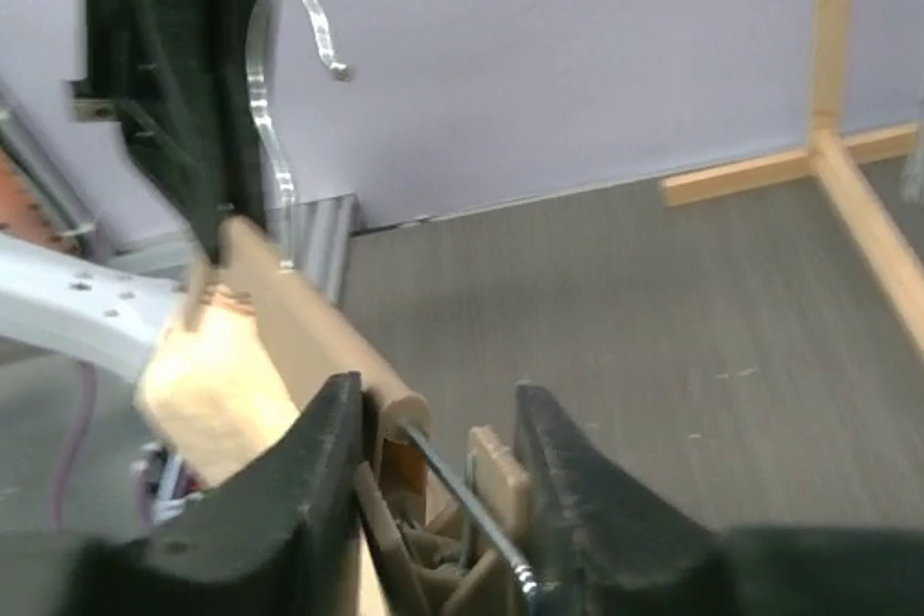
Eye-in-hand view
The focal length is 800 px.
How far is the clip at (x=497, y=497) from the end of the gripper fingers? A rough figure will do. Answer in a sentence. It's 36 millimeters.
